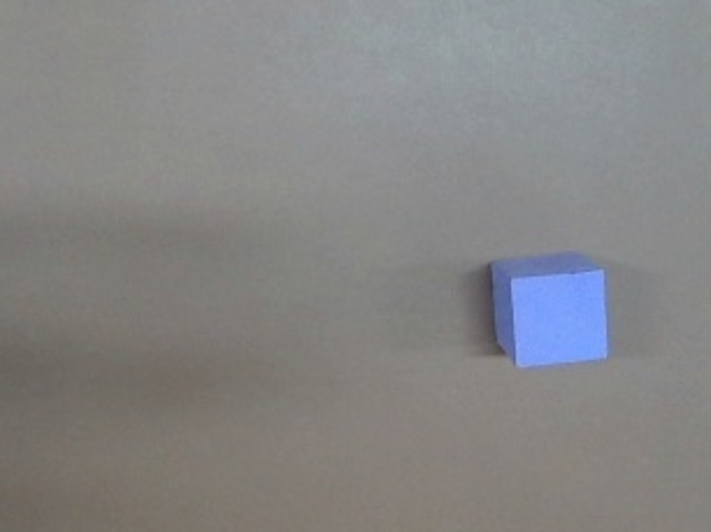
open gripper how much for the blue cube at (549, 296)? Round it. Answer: 7 cm
